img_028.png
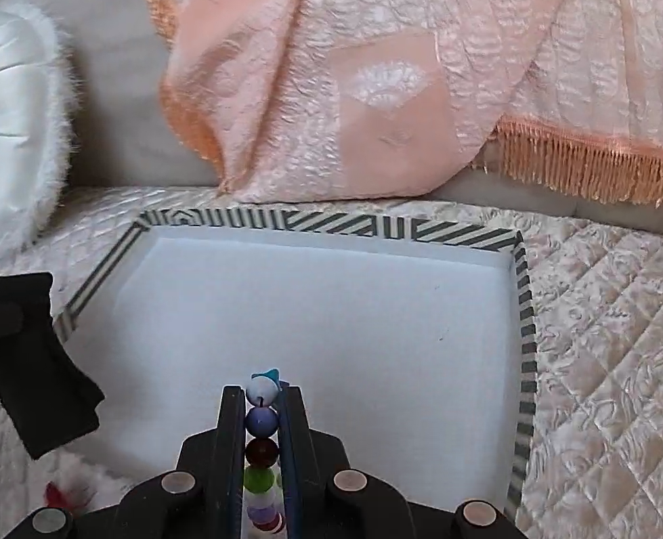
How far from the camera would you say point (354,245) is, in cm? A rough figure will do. ~33 cm
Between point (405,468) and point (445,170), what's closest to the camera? Point (405,468)
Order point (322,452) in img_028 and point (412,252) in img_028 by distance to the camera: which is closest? Point (322,452) in img_028
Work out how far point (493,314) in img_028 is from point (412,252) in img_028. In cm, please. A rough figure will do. ~8 cm
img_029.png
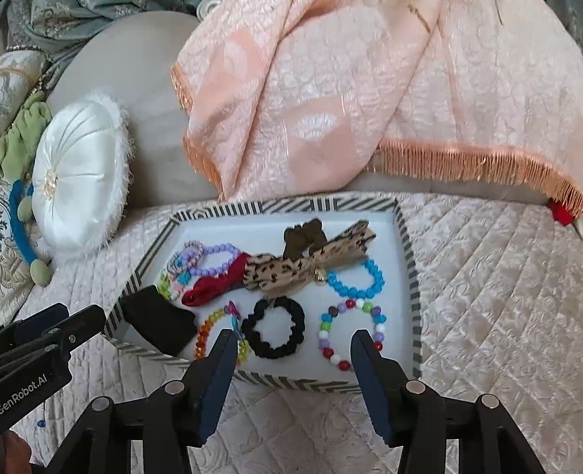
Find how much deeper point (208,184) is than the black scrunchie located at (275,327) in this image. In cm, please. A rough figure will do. ~27 cm
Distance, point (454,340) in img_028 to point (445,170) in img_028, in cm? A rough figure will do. ~15 cm
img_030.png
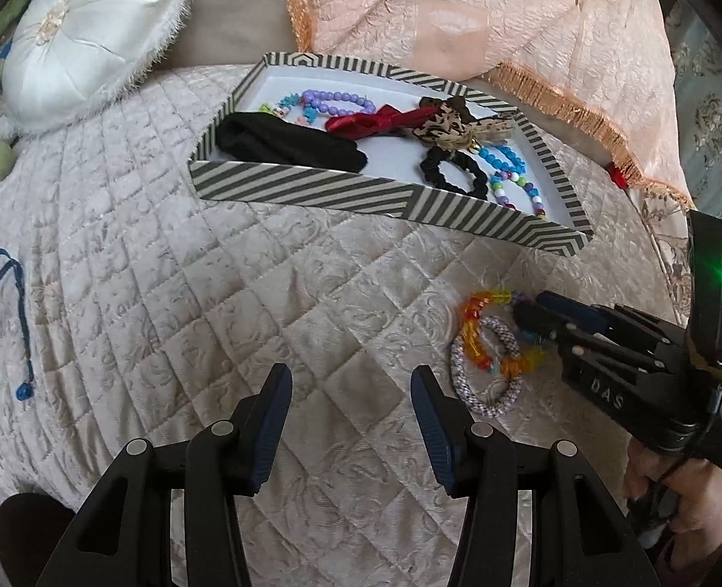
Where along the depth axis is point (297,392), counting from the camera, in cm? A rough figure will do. ~14 cm
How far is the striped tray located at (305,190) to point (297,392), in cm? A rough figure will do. ~12 cm
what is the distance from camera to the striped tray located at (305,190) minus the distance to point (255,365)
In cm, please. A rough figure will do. ~4 cm
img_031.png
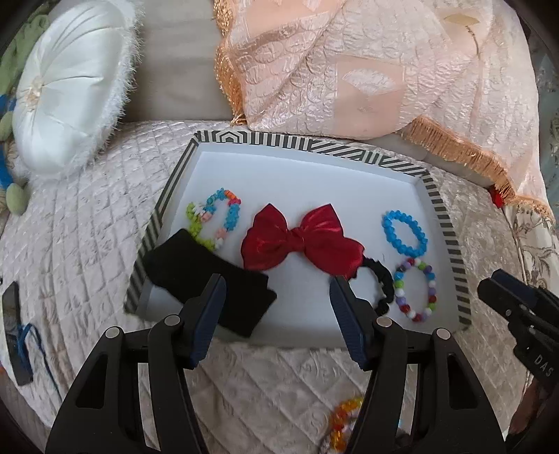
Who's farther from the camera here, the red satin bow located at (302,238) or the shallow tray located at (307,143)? The shallow tray
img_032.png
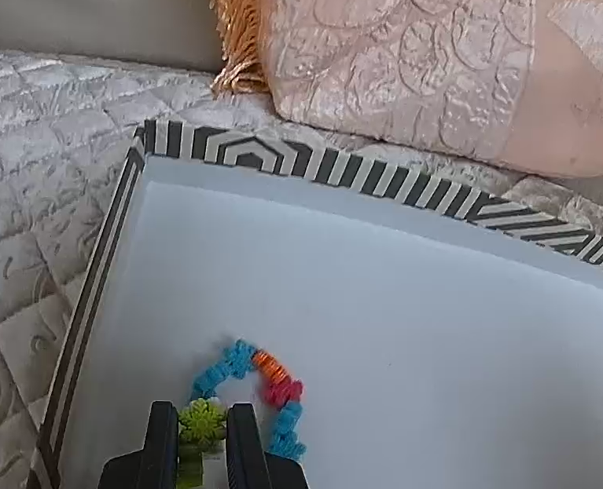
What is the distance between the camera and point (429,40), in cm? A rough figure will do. ~24 cm
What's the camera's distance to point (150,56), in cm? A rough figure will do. ~29 cm
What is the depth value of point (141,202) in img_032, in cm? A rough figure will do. ~19 cm
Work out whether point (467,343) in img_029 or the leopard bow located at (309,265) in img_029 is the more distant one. The leopard bow located at (309,265) in img_029
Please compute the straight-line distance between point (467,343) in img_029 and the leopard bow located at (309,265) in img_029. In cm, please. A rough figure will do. ~18 cm
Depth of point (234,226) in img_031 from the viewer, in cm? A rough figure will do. ~22 cm
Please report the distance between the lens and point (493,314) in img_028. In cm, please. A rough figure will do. ~27 cm
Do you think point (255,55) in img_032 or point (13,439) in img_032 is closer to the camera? Point (13,439) in img_032
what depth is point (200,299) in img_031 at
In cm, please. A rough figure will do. ~9 cm
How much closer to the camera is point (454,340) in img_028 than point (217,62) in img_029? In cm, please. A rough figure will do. 8 cm
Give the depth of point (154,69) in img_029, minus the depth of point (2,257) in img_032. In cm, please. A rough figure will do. 23 cm
